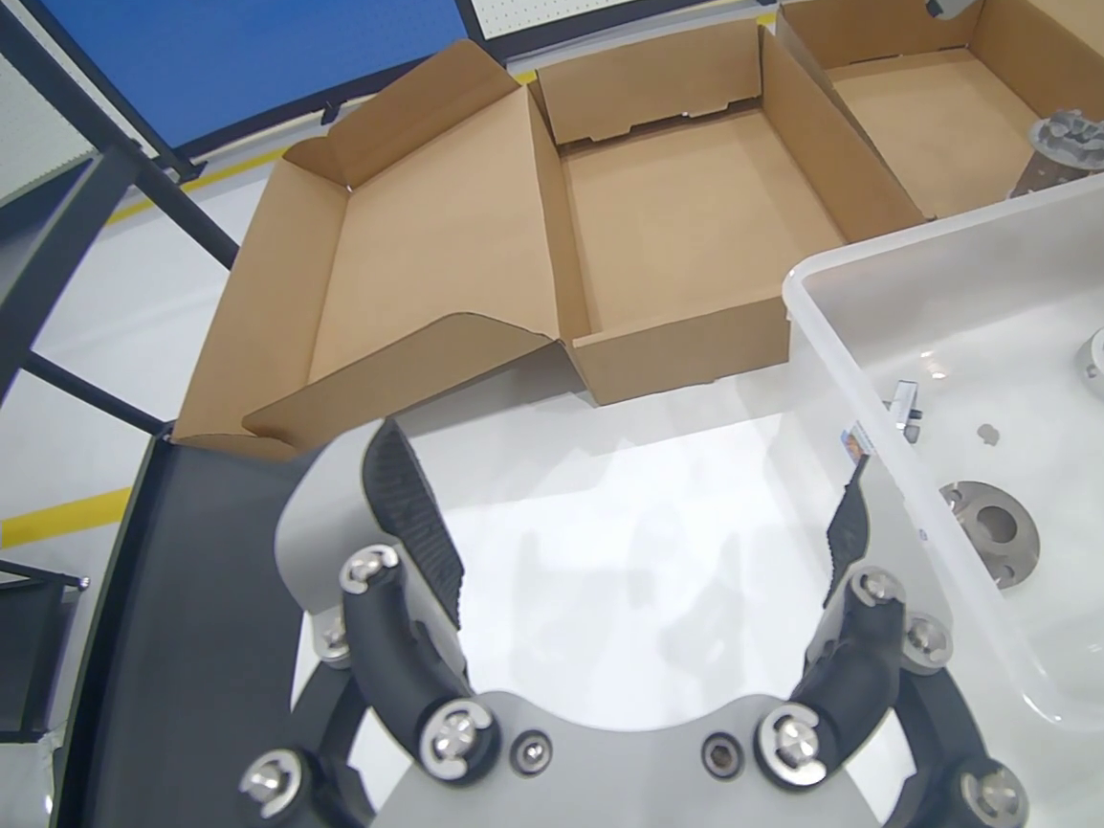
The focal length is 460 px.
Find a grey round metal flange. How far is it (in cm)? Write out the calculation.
Pixel: (992, 525)
Edges: (972, 482), (1028, 575)
Size in the image = sqrt((1028 - 972)^2 + (575 - 482)^2) = 109 px
True size ≈ 5.0 cm
Depth = focal length * true size / size in the image = 460 * 5.0 / 109 = 21.1 cm
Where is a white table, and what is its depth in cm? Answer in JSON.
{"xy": [672, 406], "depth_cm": 29.0}
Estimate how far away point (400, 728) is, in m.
0.067
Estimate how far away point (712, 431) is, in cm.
27.7
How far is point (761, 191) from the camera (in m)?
0.369
